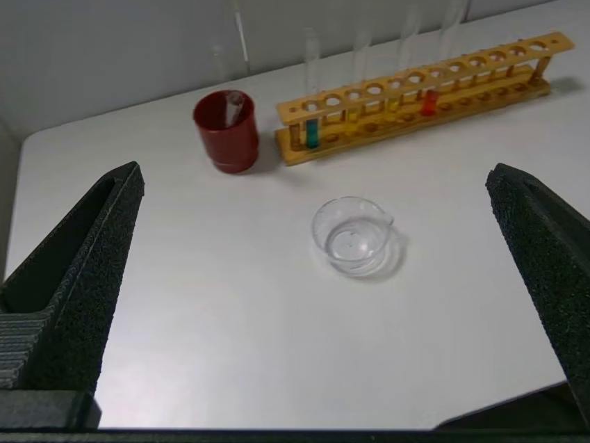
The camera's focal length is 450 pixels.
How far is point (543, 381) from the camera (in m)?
0.428
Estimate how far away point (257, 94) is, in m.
0.717
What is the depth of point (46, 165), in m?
0.675
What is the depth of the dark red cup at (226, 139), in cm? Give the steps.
Physical size ≈ 11.3 cm
Opposite edges: (221, 90), (231, 173)
Size in pixels = sqrt((231 - 221)^2 + (173 - 90)^2) = 84 px
Distance from the camera = focal length * physical size / size in pixels = 450 * 11.3 / 84 = 60.5 cm
